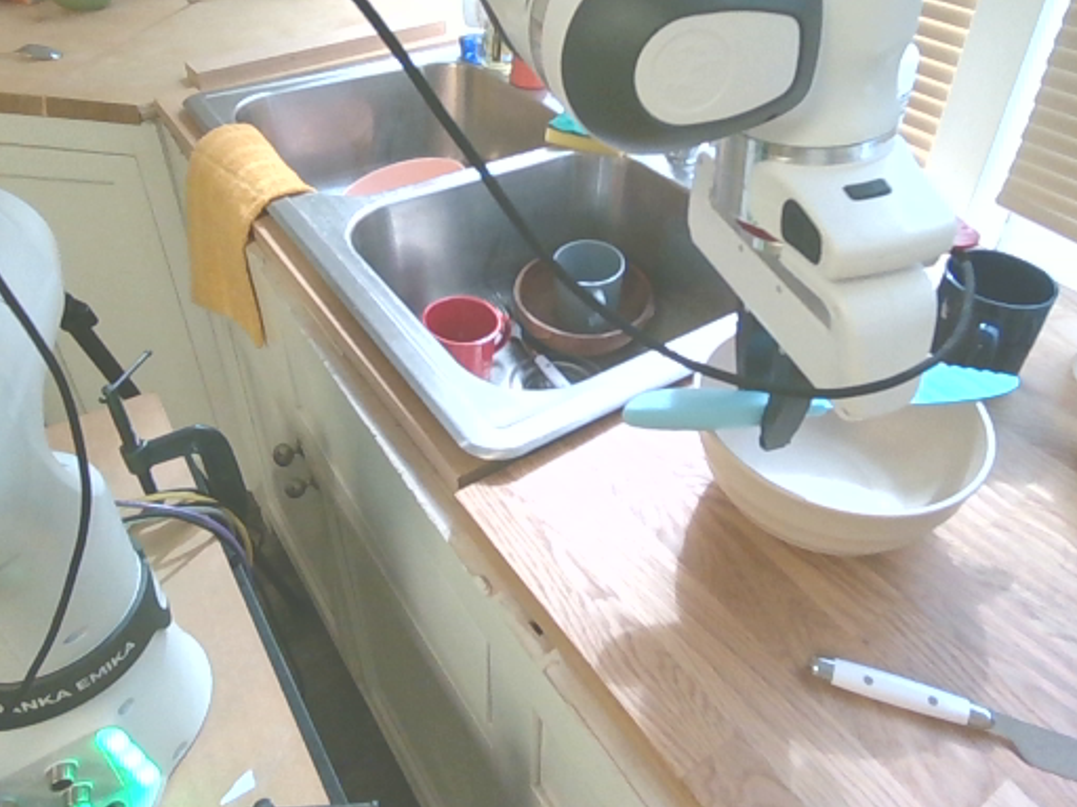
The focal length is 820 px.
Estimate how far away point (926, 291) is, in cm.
37.4
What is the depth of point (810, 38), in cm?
33.0
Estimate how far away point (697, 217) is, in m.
0.54
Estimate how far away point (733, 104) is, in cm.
33.6
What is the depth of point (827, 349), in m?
0.41
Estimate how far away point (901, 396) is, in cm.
39.5
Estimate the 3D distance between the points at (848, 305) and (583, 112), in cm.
14.7
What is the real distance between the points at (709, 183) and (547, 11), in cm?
19.9
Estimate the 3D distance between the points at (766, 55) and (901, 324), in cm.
14.0
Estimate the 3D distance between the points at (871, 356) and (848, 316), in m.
0.02
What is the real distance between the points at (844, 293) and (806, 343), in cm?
6.0
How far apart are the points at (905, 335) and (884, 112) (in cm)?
10.2
